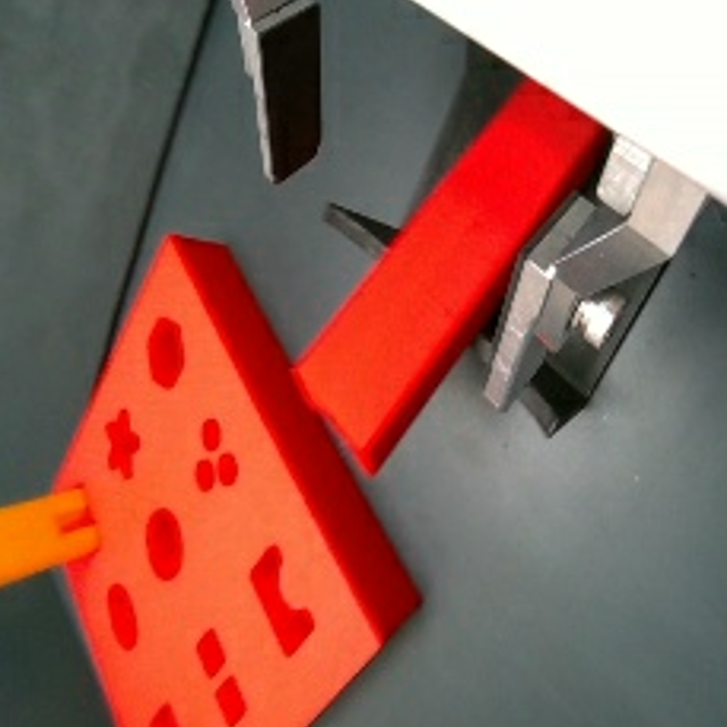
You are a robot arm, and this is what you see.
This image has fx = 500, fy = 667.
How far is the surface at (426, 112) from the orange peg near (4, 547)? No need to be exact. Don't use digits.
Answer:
thirty-four centimetres
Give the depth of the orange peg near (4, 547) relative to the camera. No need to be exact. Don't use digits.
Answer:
thirty-two centimetres
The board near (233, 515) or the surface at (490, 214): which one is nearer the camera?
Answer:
the surface at (490, 214)
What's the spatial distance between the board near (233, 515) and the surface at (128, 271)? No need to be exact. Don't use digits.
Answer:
twenty-two centimetres
